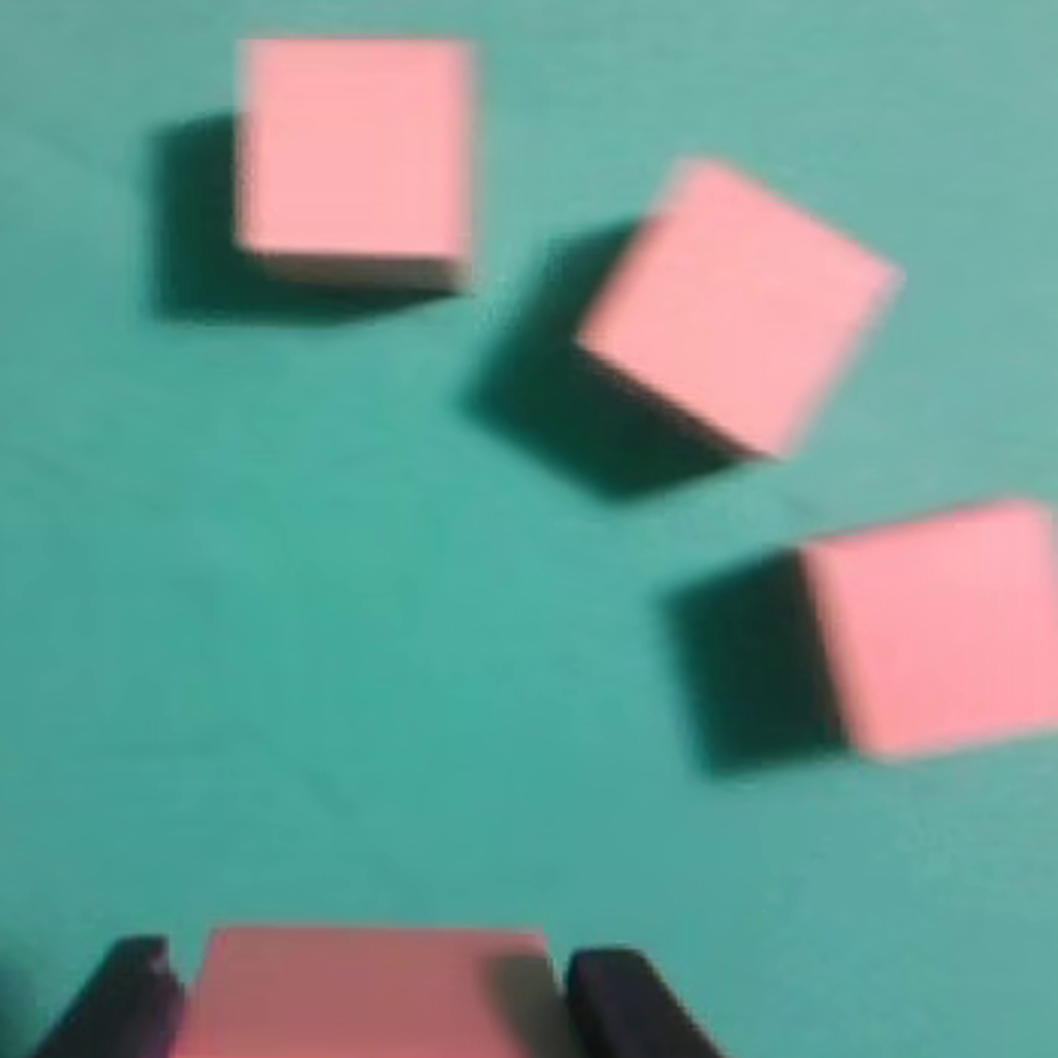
Q1. Am I right that the pink cube near (x=742, y=303) is wider than 0.6 inches?
a) No b) Yes
A1. b) Yes

